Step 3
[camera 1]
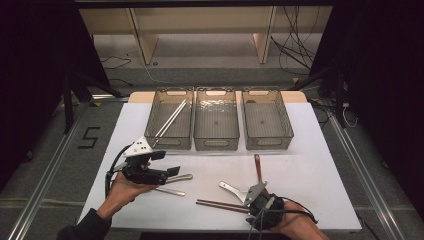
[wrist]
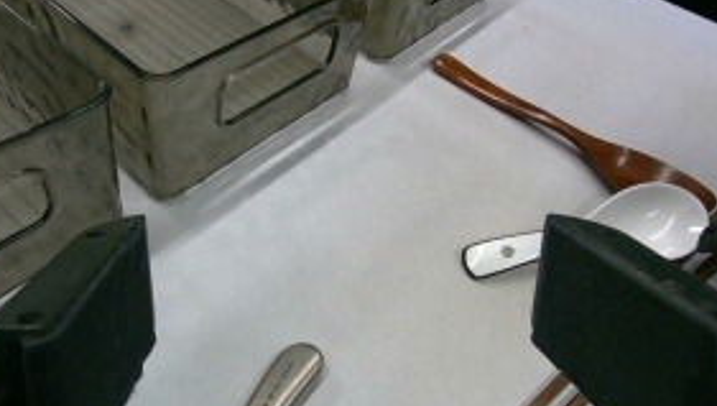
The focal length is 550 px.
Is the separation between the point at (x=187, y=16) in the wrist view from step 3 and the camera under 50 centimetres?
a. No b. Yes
b.
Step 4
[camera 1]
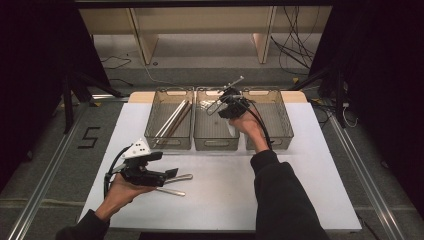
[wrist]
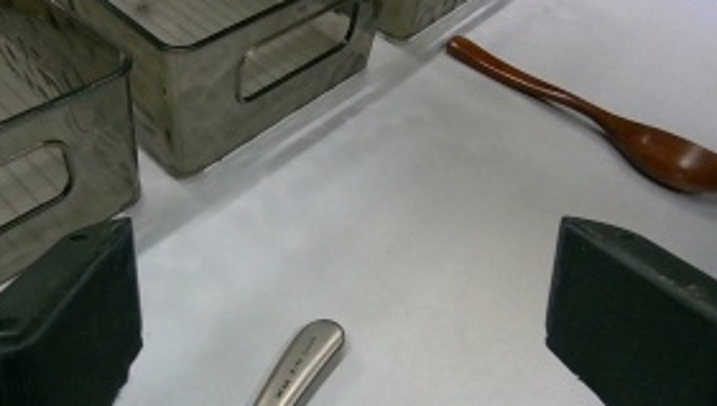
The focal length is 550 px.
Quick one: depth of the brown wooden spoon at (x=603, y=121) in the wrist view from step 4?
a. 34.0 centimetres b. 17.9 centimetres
a.
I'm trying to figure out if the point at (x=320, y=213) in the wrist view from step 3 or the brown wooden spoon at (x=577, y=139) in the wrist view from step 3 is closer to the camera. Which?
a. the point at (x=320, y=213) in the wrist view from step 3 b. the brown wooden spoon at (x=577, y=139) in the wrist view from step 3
a.
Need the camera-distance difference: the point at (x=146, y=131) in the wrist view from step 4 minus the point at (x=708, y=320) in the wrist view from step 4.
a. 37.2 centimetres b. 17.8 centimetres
b.
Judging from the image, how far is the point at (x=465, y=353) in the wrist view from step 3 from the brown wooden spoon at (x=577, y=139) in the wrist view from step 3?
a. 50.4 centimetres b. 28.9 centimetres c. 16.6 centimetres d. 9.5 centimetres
c.
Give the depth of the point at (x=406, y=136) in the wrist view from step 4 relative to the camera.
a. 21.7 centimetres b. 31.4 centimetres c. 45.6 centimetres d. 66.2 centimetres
b.
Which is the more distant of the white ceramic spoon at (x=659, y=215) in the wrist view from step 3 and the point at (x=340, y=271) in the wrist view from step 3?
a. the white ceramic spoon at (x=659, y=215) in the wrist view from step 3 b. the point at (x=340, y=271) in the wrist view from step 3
a.
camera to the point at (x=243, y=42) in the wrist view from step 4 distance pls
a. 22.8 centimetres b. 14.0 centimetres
a.
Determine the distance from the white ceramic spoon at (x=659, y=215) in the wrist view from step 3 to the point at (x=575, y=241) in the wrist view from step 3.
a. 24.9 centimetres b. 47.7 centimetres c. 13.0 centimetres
a.
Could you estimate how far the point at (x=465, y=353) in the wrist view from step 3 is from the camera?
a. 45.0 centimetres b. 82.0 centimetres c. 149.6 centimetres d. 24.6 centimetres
d.
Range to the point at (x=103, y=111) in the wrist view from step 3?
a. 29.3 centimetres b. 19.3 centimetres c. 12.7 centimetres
b.
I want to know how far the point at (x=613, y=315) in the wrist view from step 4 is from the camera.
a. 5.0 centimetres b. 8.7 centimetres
b.
